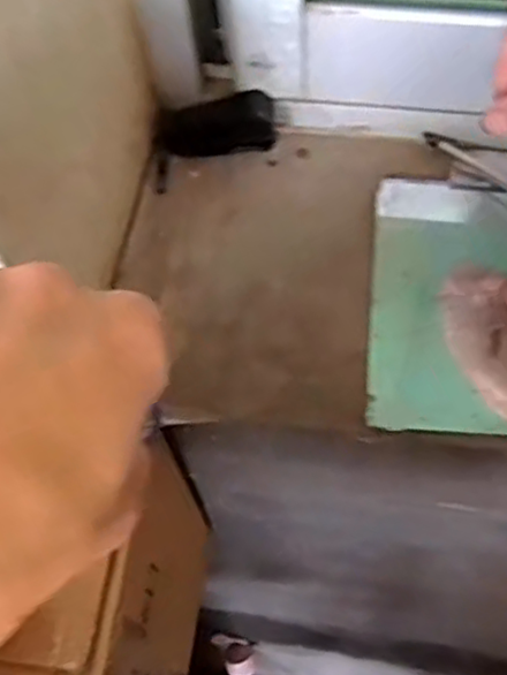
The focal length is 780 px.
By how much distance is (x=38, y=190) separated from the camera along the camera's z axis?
1.142 ft

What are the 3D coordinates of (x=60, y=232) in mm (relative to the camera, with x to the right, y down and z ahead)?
(-89, -48, 371)

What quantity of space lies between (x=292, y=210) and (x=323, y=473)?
0.510 ft

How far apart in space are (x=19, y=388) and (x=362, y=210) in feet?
1.029

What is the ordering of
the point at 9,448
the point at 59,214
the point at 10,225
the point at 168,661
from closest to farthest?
the point at 9,448 < the point at 10,225 < the point at 59,214 < the point at 168,661

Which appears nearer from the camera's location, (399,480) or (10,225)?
(10,225)

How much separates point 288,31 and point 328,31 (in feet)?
0.072

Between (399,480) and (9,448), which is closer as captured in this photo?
(9,448)

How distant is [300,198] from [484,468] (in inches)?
7.46

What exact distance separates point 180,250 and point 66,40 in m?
0.130

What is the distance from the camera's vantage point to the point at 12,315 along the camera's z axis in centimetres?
18.9

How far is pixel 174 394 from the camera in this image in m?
0.405

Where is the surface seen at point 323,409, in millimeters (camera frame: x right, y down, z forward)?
(36, 37, 397)

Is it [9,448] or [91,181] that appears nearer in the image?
[9,448]

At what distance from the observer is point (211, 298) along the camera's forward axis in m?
0.438

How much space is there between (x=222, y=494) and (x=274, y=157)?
218mm

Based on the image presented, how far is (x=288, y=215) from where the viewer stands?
1.507 feet

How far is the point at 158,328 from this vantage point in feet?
0.672

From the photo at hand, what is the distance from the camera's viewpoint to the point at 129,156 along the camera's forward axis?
0.465 meters

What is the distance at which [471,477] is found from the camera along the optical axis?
1.358ft

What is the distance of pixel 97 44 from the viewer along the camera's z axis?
15.90 inches

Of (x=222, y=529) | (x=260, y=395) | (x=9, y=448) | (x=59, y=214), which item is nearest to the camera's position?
(x=9, y=448)

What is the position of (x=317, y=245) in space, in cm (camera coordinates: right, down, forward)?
(3.7, -5.2, 44.7)
